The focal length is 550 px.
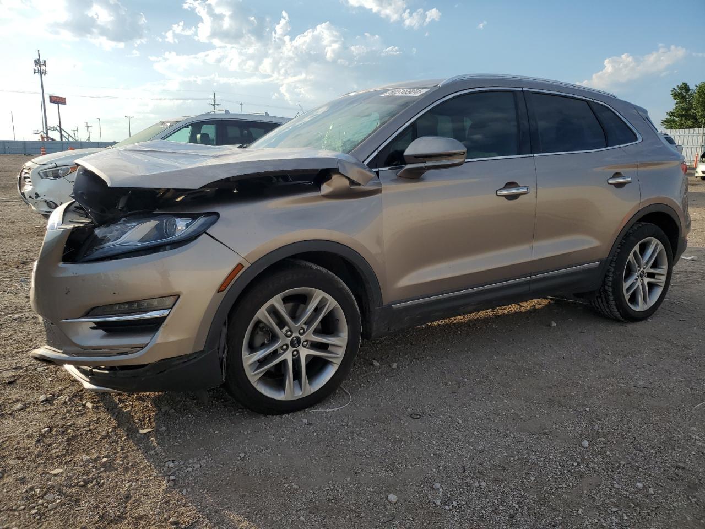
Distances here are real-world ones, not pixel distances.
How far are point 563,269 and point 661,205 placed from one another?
119 centimetres

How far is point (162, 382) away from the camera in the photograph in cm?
258

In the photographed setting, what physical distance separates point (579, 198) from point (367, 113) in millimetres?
1681

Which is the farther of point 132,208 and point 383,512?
point 132,208

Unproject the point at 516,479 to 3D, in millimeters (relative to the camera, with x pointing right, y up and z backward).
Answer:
(737, -964, -2475)

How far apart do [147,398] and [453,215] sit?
6.86ft

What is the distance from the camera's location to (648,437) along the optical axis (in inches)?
111

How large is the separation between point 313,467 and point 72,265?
144cm

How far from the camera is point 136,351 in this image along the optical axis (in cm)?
250

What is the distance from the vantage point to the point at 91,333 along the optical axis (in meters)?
2.53

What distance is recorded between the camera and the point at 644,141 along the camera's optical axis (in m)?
4.48

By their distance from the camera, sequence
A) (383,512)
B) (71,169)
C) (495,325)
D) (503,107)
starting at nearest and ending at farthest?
(383,512), (503,107), (495,325), (71,169)

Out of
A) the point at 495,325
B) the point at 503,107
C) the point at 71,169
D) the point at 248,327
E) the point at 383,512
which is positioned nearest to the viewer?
the point at 383,512

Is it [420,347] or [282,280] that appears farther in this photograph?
[420,347]

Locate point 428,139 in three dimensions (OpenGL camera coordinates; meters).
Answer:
(0.42, 0.70, -3.10)

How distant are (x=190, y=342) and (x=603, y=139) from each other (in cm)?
345

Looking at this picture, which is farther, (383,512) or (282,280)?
(282,280)

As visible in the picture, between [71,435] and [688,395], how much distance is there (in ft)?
11.3

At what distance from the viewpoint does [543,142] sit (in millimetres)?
3906

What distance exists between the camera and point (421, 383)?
3.45 m

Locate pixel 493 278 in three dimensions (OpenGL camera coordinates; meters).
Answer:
(0.94, -0.09, -3.68)

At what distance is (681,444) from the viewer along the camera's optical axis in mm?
2752

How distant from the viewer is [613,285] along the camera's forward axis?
440 centimetres
